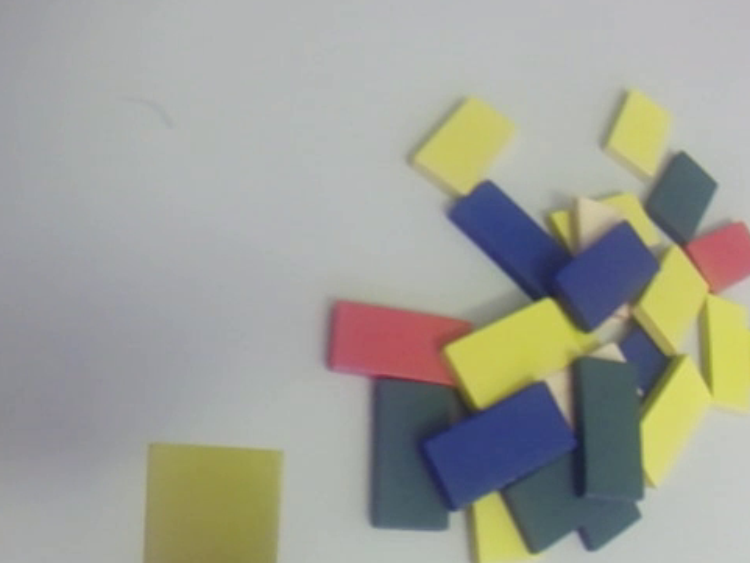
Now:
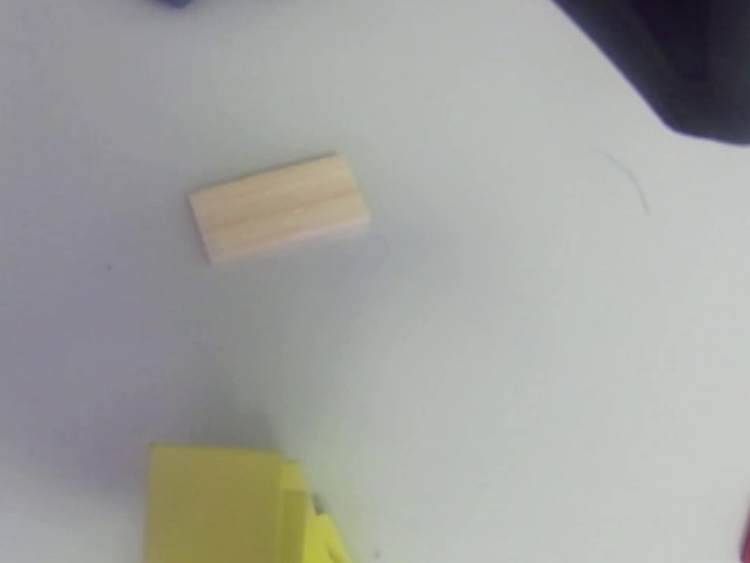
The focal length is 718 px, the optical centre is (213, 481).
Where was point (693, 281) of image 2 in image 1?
[222, 160]
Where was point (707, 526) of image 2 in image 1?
[280, 348]
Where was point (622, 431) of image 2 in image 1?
[164, 297]
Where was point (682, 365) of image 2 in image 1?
[218, 228]
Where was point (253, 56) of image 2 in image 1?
out of view
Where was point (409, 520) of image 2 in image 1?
out of view
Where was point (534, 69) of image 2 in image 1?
[65, 58]
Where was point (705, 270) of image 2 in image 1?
[235, 148]
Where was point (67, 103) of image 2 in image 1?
out of view
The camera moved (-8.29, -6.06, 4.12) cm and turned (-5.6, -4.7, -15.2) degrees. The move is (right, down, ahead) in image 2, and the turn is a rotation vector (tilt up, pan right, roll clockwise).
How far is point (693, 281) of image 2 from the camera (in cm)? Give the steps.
In image 1: (222, 160)
Lens distortion: too large to triangulate
Depth by eye ≈ 15.9 cm
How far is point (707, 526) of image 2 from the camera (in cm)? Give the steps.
In image 1: (280, 348)
Lens distortion: too large to triangulate
Depth by eye ≈ 15.5 cm
